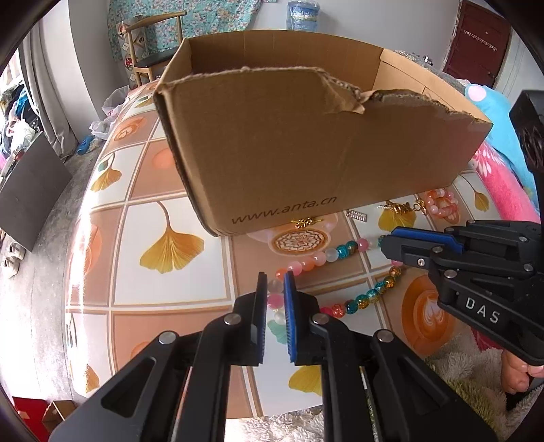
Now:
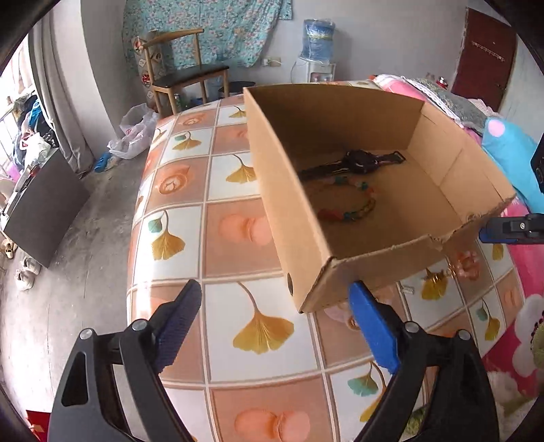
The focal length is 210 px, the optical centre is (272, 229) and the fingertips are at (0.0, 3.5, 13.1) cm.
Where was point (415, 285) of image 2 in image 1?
[369, 212]
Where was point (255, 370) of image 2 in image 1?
[158, 294]
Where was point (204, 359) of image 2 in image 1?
[112, 280]
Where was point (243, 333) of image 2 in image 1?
[150, 251]
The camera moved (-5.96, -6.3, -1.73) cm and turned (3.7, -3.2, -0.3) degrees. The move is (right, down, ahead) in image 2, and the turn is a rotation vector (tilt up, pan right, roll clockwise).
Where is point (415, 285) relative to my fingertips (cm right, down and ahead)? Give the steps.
Same point in image 1: (369, 212)
Lens distortion: too large to triangulate
Estimated depth ≈ 18.1 cm
Right of the camera ≈ 15.3 cm
Down from the camera ≈ 5.9 cm
From the fingertips = (right, down, depth) - fingertips = (15.3, 5.9, 18.1) - (0.0, 3.5, 13.1) = (15.3, 2.4, 5.0) cm
If I closed now, would that point be between the fingertips? no
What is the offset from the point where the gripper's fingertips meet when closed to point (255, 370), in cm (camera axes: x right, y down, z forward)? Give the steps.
Same point in image 1: (158, 294)
Lens distortion: too large to triangulate
Estimated depth ≈ 14.3 cm
Right of the camera ≈ -1.4 cm
Down from the camera ≈ 11.5 cm
From the fingertips = (right, down, depth) - fingertips = (-1.4, 11.5, 14.3) - (0.0, 3.5, 13.1) = (-1.4, 8.0, 1.2) cm
If I closed now, would that point be between the fingertips? no
